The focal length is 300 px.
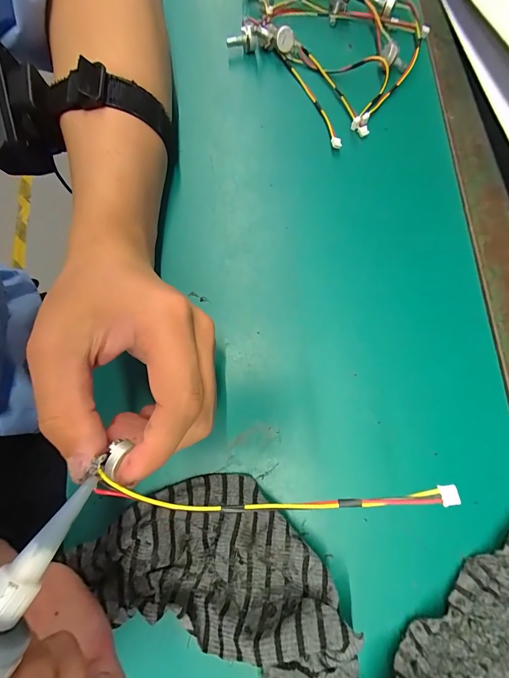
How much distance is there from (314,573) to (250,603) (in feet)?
0.142

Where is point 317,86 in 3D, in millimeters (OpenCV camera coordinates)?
(57, -229, 269)

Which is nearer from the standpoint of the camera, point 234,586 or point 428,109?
point 234,586

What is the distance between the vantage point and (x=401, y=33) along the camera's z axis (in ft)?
0.896

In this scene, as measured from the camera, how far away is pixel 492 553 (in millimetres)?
183

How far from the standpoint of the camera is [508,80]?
23.6 cm

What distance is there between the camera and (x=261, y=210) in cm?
43.9

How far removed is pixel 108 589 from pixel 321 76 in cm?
41.5

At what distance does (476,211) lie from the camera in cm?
23.3

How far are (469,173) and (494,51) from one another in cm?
10.7

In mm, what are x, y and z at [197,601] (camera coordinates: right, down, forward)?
(-33, 154, 182)

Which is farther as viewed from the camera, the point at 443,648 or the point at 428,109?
the point at 428,109

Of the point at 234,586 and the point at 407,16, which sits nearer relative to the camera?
the point at 234,586

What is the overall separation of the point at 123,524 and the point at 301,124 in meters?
0.366

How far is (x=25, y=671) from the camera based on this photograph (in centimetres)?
10.6

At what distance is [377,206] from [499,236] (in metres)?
0.129

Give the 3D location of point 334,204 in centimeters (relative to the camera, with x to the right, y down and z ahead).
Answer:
(10.0, -16.8, 37.1)

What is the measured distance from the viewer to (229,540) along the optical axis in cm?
18.6

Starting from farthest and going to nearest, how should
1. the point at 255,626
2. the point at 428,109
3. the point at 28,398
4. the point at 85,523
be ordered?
the point at 28,398, the point at 428,109, the point at 85,523, the point at 255,626

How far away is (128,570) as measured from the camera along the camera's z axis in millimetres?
178

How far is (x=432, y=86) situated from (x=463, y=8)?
4.25 inches

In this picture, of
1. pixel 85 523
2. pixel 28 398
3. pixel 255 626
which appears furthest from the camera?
pixel 28 398

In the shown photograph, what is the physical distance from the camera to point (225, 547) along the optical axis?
185 millimetres
